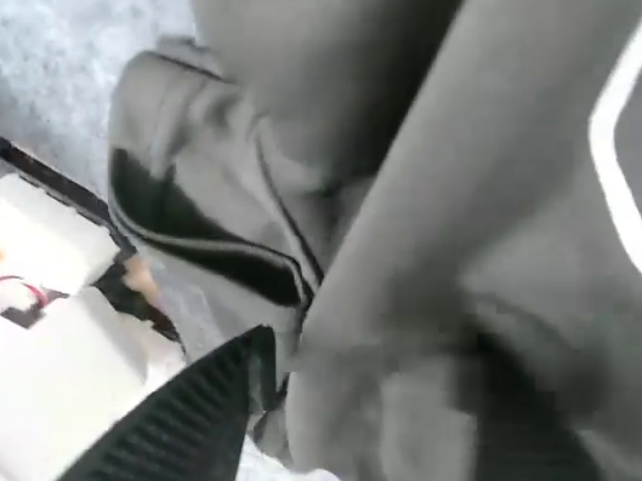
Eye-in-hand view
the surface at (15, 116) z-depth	18.1 cm
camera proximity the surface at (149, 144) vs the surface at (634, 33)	The surface at (634, 33)
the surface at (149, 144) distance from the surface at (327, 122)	5.1 cm
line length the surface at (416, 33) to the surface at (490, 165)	2.5 cm
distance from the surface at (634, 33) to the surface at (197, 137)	9.1 cm
